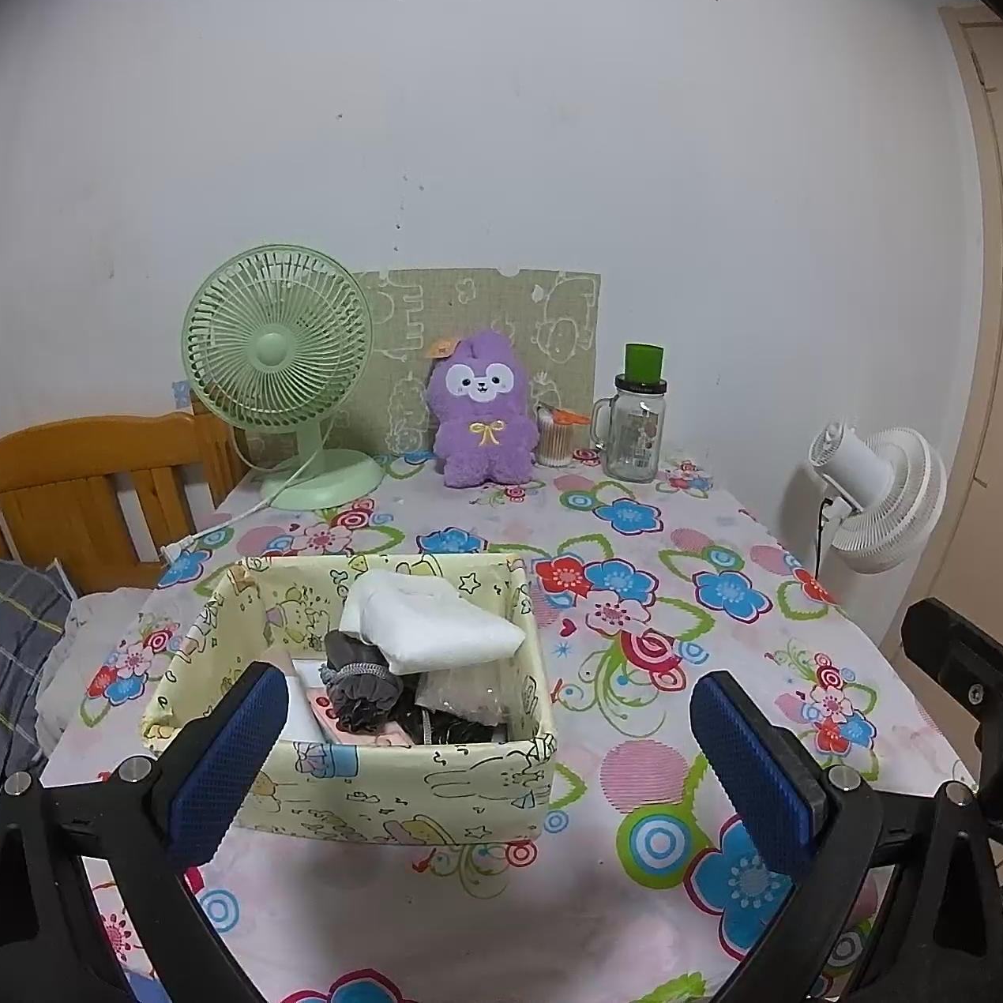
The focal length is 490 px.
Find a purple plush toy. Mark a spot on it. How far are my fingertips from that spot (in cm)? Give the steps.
Where the fingertips would meet: pixel (484, 654), depth ≈ 13.1 cm
Purple plush toy: pixel (478, 391), depth ≈ 62.7 cm
Ahead = object depth − fingertip depth = 62.7 − 13.1 = 49.6 cm
Right of the fingertips ≈ -0.9 cm
Down from the fingertips ≈ -21.6 cm
Distance = √(ahead² + right² + down²) = √(49.6² + (-0.9)² + (-21.6)²) = 54.1 cm
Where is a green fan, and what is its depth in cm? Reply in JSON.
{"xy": [276, 331], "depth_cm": 44.2}
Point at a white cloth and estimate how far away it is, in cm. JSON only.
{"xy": [417, 619], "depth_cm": 23.6}
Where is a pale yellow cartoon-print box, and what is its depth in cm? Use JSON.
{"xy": [321, 790], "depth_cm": 19.0}
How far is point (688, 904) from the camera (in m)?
0.186
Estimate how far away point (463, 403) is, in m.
0.626
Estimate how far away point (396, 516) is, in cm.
57.2
